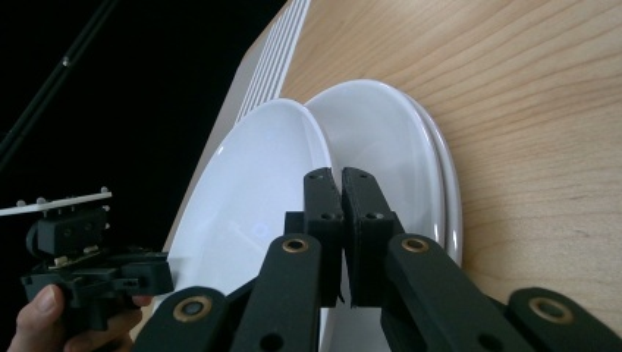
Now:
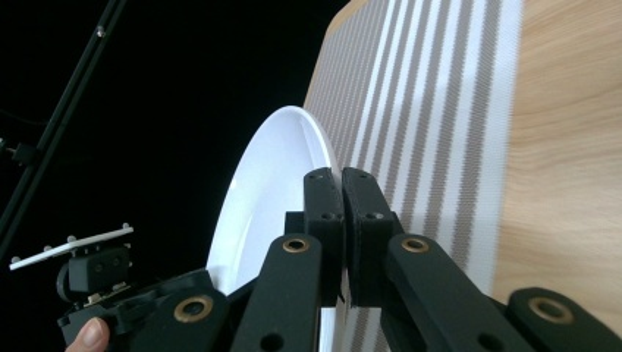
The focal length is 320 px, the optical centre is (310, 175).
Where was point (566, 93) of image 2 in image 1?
[298, 65]
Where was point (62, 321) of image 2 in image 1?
moved
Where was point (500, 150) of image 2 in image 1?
[278, 94]
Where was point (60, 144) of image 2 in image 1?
[16, 153]
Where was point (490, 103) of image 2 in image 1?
[281, 76]
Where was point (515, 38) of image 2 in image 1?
[294, 47]
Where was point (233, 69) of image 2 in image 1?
[184, 100]
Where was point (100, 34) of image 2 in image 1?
[65, 64]
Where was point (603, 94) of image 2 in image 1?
[303, 63]
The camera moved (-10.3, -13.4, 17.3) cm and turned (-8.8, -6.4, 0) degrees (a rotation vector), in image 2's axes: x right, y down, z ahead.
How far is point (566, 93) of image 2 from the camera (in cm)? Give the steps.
In image 1: (298, 65)
Lens distortion: small
Without the rotation = (298, 65) rotated by (8.8, 6.4, 0) degrees = (334, 6)
Parallax in x = 334 - 566 = -232 px
Pixels from centre = 334 - 310 = 24 px
Depth = (focal length * move right - pixels from centre * move ahead) / parallax = (320 * (-10.3) - 24 * 17.3) / (-232) = (-3296 - 415.2) / (-232) = -3711.2 / (-232) = 16.0 cm
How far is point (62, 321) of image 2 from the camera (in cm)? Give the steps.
In image 1: it moved, so can't triangulate
Depth ~ 24.8 cm
